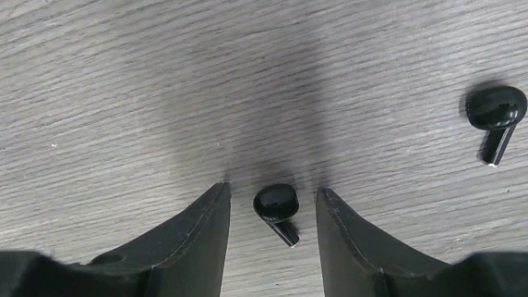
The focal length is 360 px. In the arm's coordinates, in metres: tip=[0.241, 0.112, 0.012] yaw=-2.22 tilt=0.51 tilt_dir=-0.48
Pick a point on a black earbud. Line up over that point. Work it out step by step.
Black earbud: pixel (275, 204)
Spot straight below the gripper: (271, 198)
Offset right in the picture ~ 0.002 m
Offset up in the picture ~ -0.001 m
Picture right, in the arm's axes = (cos(yaw), sin(yaw)) = (cos(-2.22), sin(-2.22)) = (-0.605, -0.797)
Picture up, in the arm's axes = (-sin(yaw), cos(yaw)) = (0.797, -0.605)
Move = offset right * picture right + offset up * picture up = 0.002 * (-0.605, -0.797) + (-0.001) * (0.797, -0.605) = (-0.002, -0.001) m
New position = tip + move = (0.241, 0.112) + (-0.002, -0.001) = (0.239, 0.111) m
Length of the move = sqrt((-0.002)**2 + (-0.001)**2) = 0.002 m
Lined up to begin with (within 0.02 m)? 0.002 < 0.02, so yes
